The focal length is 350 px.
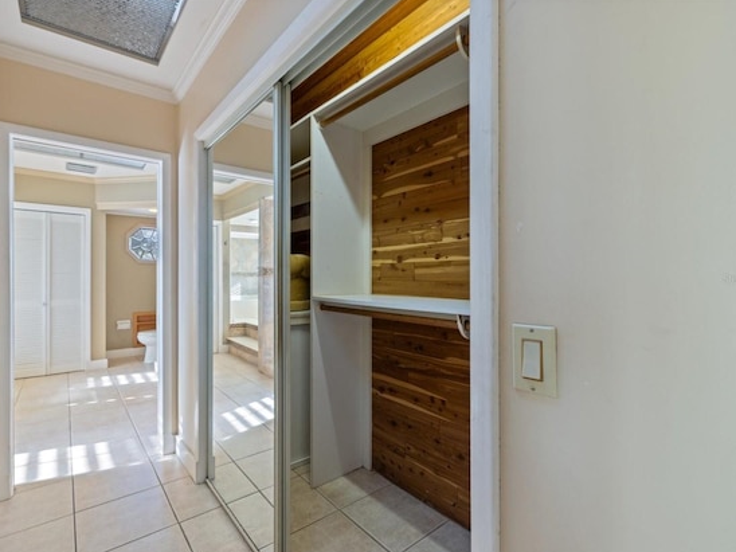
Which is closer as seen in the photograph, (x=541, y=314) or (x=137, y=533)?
(x=541, y=314)

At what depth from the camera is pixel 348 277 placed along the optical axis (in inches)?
80.5

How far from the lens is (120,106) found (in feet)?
7.62

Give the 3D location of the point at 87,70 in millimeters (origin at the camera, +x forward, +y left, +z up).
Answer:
(2172, 1816, 1327)

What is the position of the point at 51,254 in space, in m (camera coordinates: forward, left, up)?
(4.02, 3.84, 0.26)

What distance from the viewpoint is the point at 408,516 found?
5.93 feet

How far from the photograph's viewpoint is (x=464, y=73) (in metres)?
1.46

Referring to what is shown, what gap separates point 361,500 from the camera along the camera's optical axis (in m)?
1.92

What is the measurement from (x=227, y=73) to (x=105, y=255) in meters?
4.03

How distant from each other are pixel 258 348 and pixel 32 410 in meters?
2.87

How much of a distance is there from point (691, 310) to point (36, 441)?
12.1ft

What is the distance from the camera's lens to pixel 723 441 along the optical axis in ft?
1.68

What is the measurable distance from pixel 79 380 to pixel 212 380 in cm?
306

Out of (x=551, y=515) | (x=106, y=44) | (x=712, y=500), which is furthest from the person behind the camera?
(x=106, y=44)

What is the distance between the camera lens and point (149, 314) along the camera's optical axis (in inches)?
202

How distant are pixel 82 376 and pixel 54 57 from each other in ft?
11.7

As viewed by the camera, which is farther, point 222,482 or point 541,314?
point 222,482

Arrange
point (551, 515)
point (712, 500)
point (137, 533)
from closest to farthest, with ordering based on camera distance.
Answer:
point (712, 500) < point (551, 515) < point (137, 533)

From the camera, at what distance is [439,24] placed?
1485mm

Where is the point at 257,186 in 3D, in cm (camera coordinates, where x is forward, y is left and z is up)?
(175, 57, 45)

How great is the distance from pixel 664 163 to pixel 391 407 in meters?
1.83

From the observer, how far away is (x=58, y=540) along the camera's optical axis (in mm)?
1564
